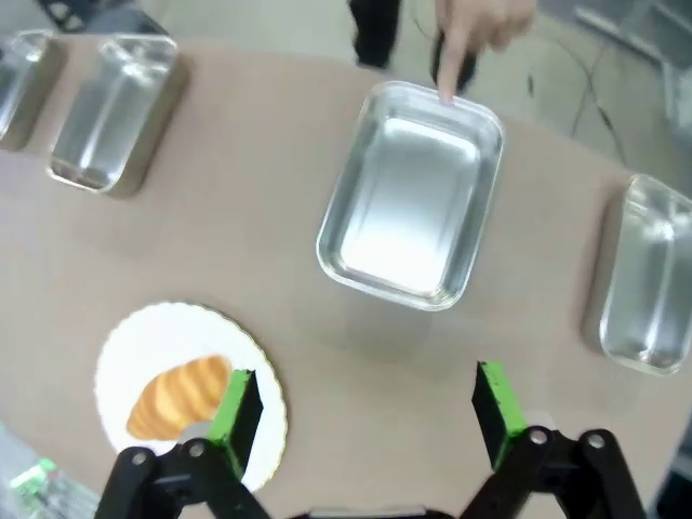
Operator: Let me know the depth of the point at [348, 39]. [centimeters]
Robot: The estimated depth of the point at [348, 39] from the camera is 134.8 cm.
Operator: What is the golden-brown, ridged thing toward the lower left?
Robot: A piece of bread, like a croissant
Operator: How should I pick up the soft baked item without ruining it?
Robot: Grip it gently around the middle
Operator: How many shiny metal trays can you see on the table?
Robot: There are four metal trays, some partly cut off.
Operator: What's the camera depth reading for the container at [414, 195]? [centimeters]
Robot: Seen from the camera, the container at [414, 195] lies at a depth of 36.4 cm.
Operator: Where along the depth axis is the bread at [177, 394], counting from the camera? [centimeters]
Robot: Seen from the camera, the bread at [177, 394] lies at a depth of 32.5 cm.
